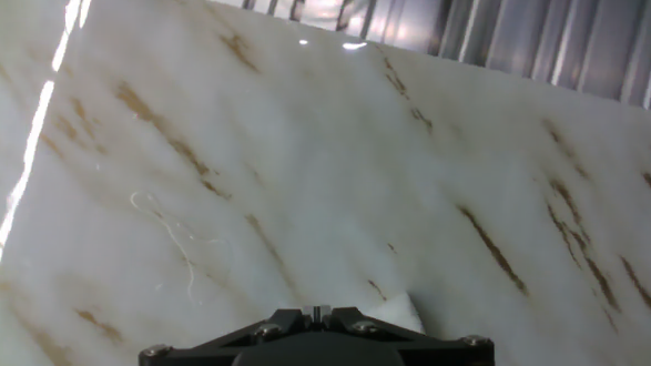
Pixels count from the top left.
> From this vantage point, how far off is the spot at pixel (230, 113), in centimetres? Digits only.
41.7
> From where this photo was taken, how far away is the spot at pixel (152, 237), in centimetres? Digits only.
41.7
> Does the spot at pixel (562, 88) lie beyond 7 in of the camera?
Yep
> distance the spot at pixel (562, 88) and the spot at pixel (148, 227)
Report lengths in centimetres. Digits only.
36.3
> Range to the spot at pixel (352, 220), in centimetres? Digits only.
41.7
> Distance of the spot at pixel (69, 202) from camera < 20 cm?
Nope
